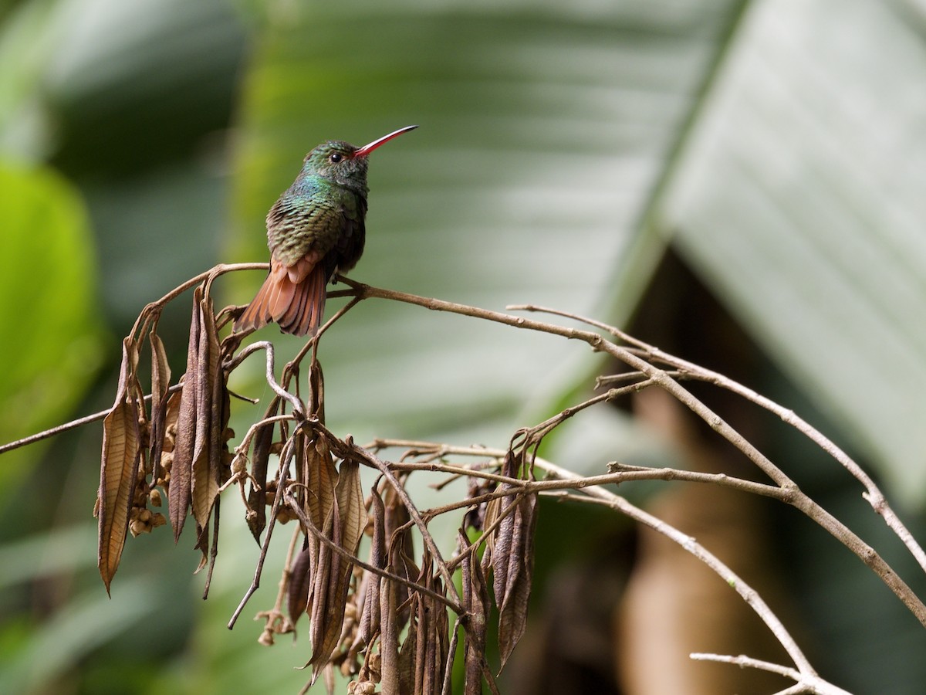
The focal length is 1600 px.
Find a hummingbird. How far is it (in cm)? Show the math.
Pixel: (314, 236)
Edge pixels: (260, 327), (355, 145)
Span in the image = sqrt((355 - 260)^2 + (327 - 145)^2) = 205 px
Real span: about 8.2 cm
Distance from the camera = focal length * real span / span in the image = 1600 * 8.2 / 205 = 64.0 cm
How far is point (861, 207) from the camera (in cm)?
92.7
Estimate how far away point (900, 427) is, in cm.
86.6
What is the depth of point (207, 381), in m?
0.535
